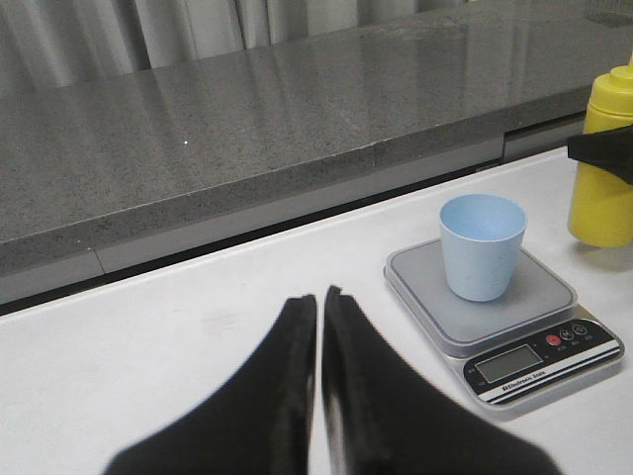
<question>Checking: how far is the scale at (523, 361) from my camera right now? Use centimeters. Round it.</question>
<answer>Roughly 42 centimeters</answer>
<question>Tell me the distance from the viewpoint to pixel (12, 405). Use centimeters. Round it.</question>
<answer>Roughly 47 centimeters</answer>
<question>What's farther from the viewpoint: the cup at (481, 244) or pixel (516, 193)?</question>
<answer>Pixel (516, 193)</answer>
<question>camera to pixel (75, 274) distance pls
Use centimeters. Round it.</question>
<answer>Roughly 60 centimeters</answer>
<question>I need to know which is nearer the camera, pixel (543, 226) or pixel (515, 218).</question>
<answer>Pixel (515, 218)</answer>
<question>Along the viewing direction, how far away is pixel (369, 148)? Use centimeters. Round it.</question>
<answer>Roughly 64 centimeters</answer>
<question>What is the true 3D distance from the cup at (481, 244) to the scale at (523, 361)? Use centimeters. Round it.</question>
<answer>Roughly 11 centimeters</answer>
